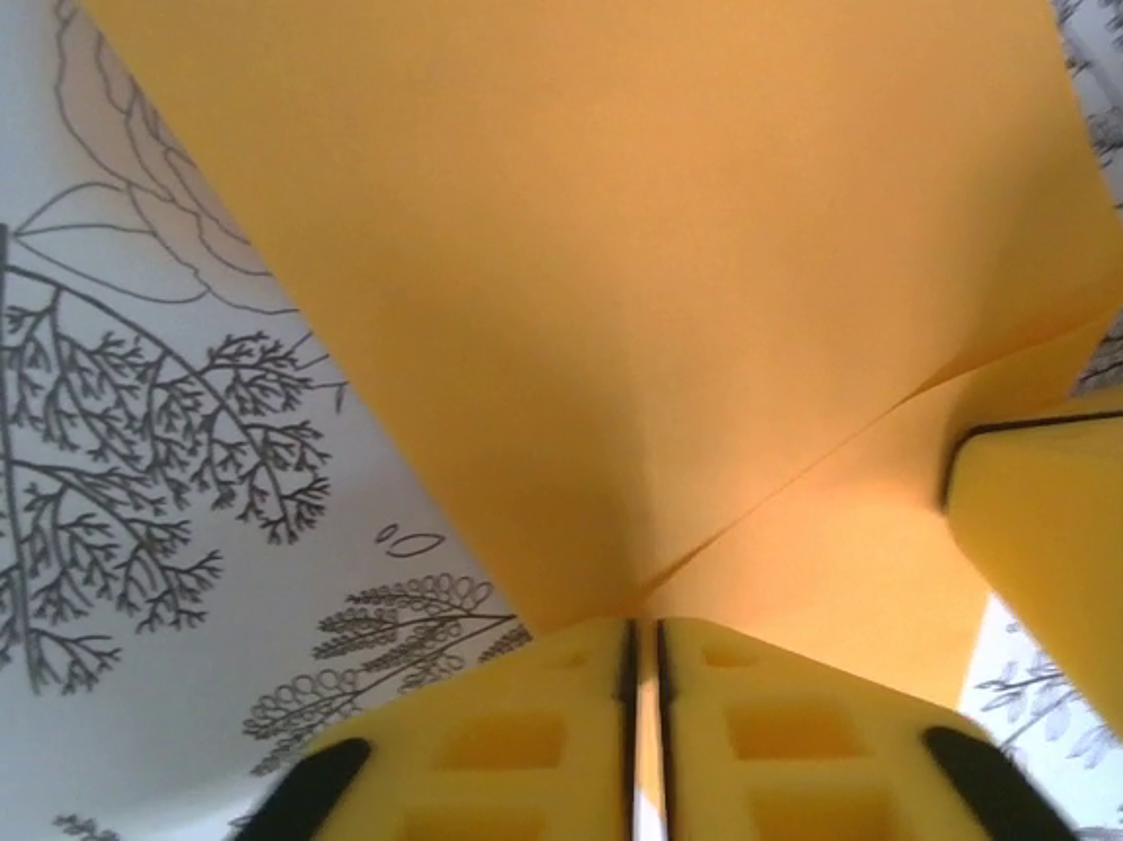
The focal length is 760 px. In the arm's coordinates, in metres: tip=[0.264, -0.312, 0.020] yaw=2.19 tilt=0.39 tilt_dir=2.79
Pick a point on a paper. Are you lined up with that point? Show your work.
Paper: pixel (636, 196)
Where the gripper would land: (633, 629)
Error right in the image ≈ 0.001 m
Error up in the image ≈ 0.055 m
Image right, in the arm's axes = (cos(yaw), sin(yaw)) = (cos(2.19), sin(2.19)) = (-0.580, 0.814)
Image up, in the arm's axes = (-sin(yaw), cos(yaw)) = (-0.814, -0.580)
Move = error right × image right + error up × image up = 0.001 × (-0.580, 0.814) + 0.055 × (-0.814, -0.580) = (-0.045, -0.031) m
New position = tip + move = (0.264, -0.312) + (-0.045, -0.031) = (0.219, -0.343) m
Distance to move = √((-0.045)² + (-0.031)²) = 0.055 m
Lined up (within 0.02 m)? 0.055 ≥ 0.02, so no
